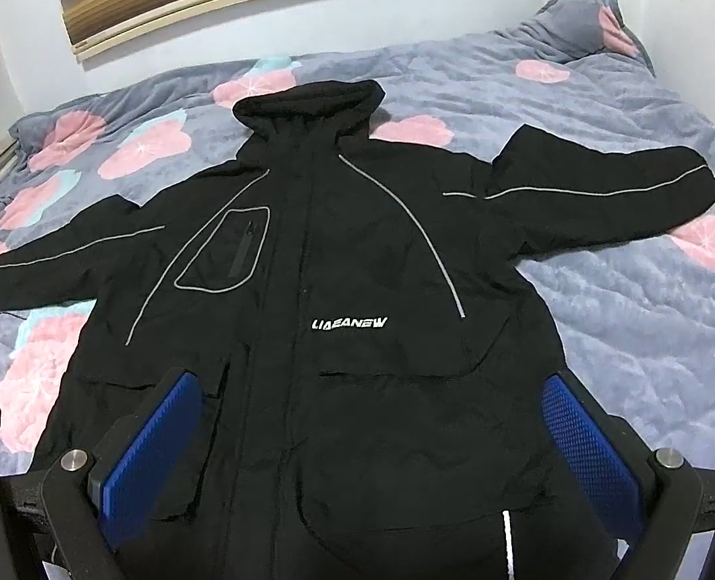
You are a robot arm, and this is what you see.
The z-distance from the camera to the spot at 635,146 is 0.556 meters.
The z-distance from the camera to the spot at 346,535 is 0.257 meters.
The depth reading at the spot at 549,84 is 0.727 meters.
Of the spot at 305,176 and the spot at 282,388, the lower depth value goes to the spot at 282,388.
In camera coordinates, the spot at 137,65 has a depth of 0.908 meters.
